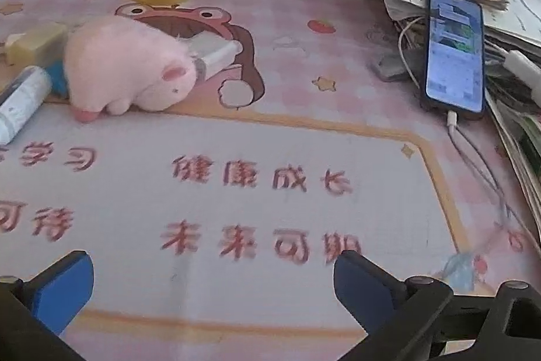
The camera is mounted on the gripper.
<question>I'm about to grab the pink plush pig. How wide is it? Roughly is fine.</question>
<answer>About 3 inches.</answer>
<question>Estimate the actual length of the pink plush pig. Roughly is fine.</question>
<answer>About 4 inches.</answer>
